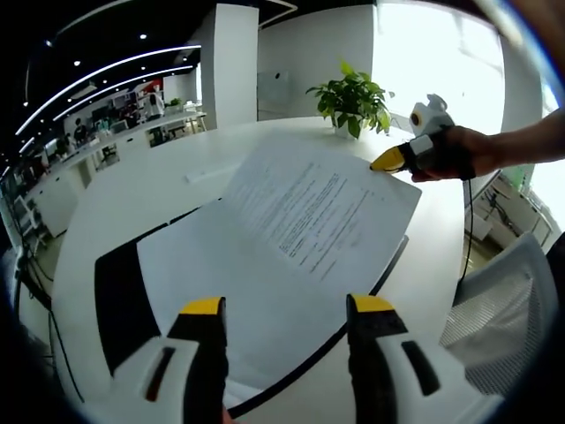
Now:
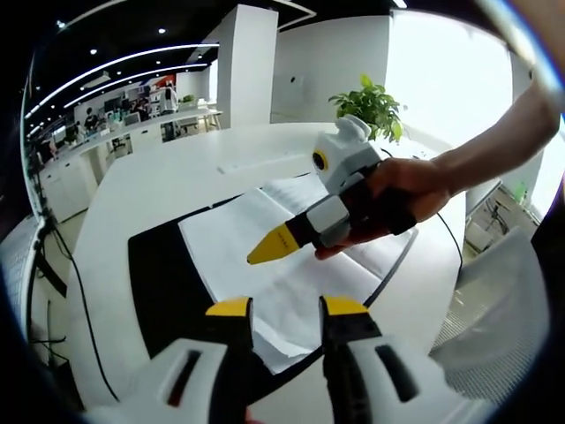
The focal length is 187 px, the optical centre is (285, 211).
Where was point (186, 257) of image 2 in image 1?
[141, 279]
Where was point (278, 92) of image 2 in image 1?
[264, 89]
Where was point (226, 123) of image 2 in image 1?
[212, 124]
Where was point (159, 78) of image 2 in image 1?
[146, 83]
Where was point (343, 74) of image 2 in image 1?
[329, 67]
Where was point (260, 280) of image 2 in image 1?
hidden
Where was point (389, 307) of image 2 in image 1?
hidden
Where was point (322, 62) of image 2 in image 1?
[307, 56]
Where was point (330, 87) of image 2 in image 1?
[315, 80]
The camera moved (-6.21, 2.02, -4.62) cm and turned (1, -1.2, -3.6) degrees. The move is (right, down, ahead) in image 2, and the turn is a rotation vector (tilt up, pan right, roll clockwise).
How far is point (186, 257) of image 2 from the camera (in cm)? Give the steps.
In image 1: (141, 279)
Lens distortion: too large to triangulate
Estimated depth: about 24.4 cm
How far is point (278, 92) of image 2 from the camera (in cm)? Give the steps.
In image 1: (264, 89)
Lens distortion: too large to triangulate
Estimated depth: about 304.7 cm
